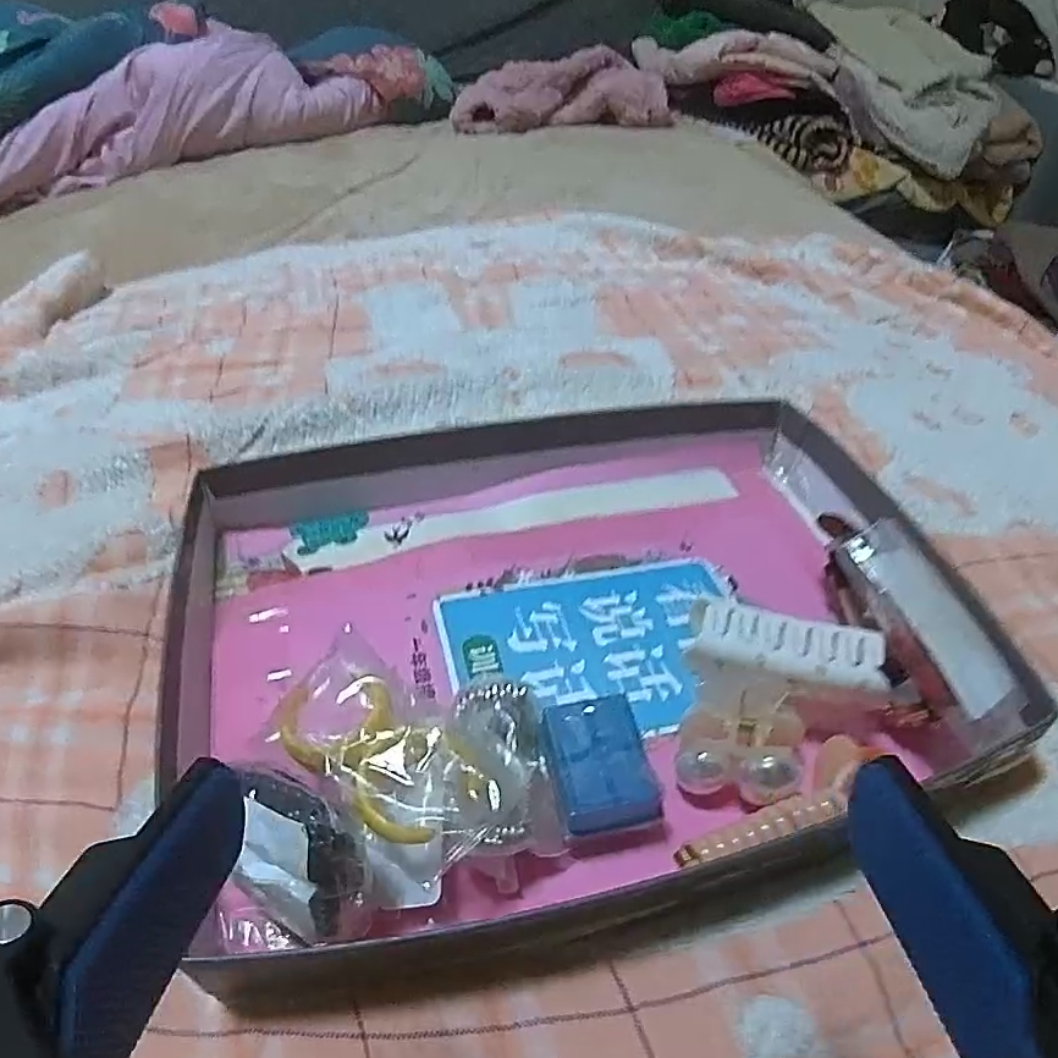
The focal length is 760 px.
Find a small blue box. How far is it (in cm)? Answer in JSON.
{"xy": [593, 747], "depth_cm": 23.0}
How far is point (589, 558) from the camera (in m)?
0.331
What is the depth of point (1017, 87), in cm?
133.4
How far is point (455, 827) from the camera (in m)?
0.204
